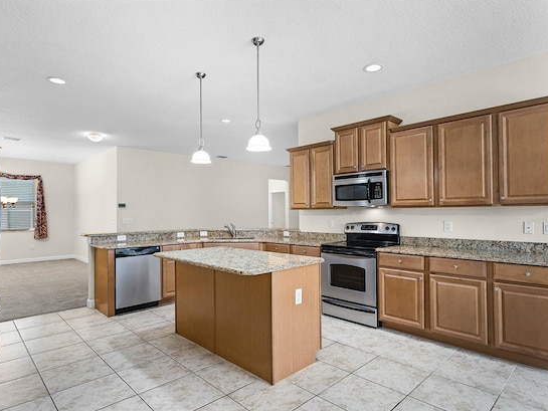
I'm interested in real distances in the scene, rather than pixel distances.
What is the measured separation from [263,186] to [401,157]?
242 inches

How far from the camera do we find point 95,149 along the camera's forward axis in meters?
7.05

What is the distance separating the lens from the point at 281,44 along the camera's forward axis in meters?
2.79

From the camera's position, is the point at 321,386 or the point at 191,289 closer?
the point at 321,386

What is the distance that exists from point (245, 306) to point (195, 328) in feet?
2.85

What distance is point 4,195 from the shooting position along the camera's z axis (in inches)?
318

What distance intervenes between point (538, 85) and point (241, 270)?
316 centimetres

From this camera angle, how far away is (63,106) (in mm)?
4236

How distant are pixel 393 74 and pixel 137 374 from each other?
3671 millimetres

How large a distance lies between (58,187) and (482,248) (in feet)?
32.1

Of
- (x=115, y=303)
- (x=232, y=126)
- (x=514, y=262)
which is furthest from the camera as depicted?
(x=232, y=126)

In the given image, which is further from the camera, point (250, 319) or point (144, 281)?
point (144, 281)

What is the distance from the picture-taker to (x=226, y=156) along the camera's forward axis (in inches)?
319

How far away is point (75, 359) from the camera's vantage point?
2.91m

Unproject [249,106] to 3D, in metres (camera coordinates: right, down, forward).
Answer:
(-0.32, -1.32, 4.40)

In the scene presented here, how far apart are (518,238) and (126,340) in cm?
395

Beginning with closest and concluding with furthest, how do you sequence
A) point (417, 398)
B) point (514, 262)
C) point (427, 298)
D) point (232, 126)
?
point (417, 398) → point (514, 262) → point (427, 298) → point (232, 126)

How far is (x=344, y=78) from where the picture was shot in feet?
11.6

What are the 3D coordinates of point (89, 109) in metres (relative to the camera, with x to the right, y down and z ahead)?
(-2.47, -1.29, 4.38)

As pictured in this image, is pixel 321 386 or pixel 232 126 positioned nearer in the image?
pixel 321 386

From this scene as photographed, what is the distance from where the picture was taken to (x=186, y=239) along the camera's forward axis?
526 centimetres

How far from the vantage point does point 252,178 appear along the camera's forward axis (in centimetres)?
931

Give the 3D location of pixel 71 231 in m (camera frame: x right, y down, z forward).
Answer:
(-5.67, 0.73, 9.13)
